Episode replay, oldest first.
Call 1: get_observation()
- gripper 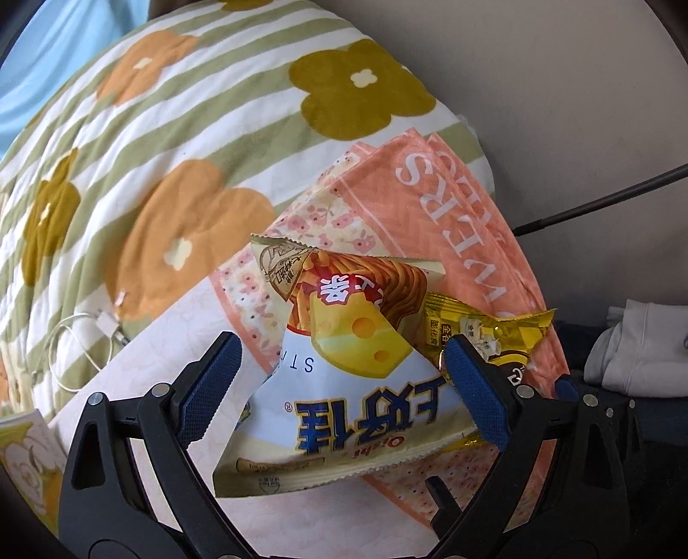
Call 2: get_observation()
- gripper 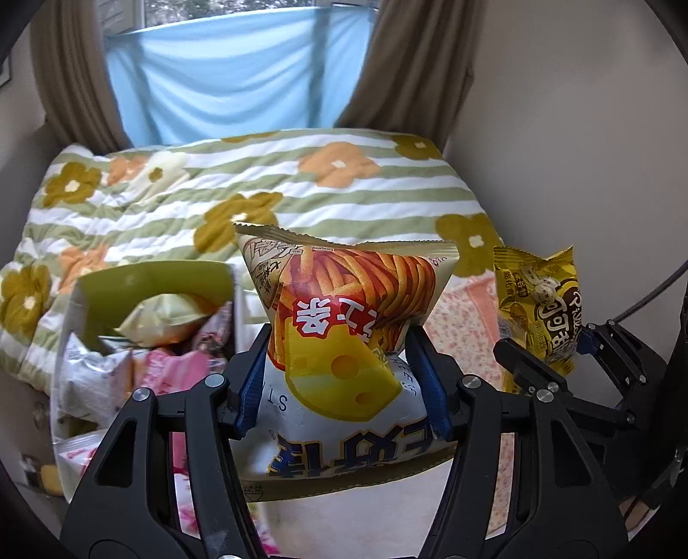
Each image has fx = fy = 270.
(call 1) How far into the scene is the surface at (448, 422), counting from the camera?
8.4 cm
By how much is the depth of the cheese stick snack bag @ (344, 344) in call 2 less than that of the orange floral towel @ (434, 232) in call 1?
9.8 cm
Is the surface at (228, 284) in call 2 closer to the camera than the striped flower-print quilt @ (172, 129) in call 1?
yes
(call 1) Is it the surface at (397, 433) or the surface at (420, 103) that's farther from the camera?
the surface at (420, 103)
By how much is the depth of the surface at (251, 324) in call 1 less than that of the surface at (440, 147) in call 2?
104.7 cm
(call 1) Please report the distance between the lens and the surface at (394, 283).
10.6 cm
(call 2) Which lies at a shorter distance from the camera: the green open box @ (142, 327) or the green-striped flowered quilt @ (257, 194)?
the green open box
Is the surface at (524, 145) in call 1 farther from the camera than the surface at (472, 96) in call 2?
no
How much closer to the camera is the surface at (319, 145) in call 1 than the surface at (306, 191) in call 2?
43.2 cm
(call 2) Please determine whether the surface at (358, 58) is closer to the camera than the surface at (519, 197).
no
